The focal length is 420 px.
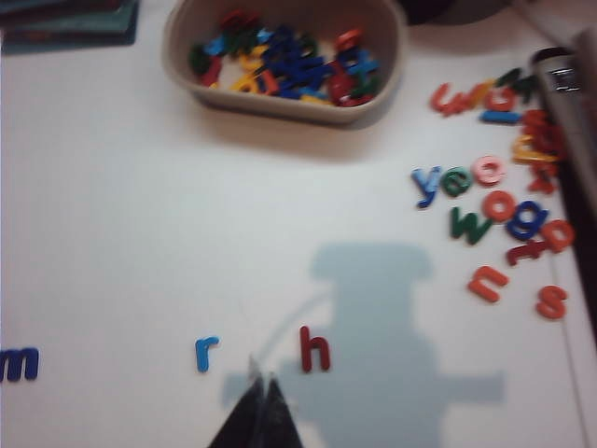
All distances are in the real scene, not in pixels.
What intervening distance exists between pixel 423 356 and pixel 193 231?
0.206 metres

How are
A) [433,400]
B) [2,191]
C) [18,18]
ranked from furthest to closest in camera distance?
[18,18] → [2,191] → [433,400]

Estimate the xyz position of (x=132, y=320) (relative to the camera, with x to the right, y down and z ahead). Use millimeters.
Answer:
(-134, 77, 334)

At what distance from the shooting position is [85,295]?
34.1cm

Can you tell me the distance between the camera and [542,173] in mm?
346

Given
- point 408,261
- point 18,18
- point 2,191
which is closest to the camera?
point 408,261

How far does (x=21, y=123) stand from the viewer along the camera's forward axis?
1.271ft

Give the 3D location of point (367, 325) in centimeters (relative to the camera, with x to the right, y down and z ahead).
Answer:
(4.8, 7.8, 32.4)

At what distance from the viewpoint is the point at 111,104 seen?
38.8cm

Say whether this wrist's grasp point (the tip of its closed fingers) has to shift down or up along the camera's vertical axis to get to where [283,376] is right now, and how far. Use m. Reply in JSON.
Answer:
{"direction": "down", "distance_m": 0.077}

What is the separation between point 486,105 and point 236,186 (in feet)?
0.739

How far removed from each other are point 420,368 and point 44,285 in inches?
11.92

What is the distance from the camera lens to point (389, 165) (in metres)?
0.358

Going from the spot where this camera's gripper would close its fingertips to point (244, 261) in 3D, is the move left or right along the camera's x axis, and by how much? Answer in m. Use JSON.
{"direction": "left", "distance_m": 0.039}

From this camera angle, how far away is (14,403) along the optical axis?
0.320 metres

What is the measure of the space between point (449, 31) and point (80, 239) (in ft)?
1.219

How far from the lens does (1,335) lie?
33.5cm

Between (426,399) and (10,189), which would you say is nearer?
(426,399)

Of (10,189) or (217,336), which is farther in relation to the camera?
(10,189)

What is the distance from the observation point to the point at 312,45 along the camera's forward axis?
0.380 metres

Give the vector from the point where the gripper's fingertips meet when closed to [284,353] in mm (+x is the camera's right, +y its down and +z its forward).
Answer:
(-5, 62, 225)

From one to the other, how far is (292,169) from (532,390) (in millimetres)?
246

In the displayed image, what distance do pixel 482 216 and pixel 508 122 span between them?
88 mm

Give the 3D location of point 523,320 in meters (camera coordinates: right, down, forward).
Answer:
(0.164, 0.073, 0.319)

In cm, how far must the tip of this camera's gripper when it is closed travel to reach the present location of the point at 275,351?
23.4

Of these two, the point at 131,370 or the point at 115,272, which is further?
the point at 115,272

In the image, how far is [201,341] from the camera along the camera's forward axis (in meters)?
0.322
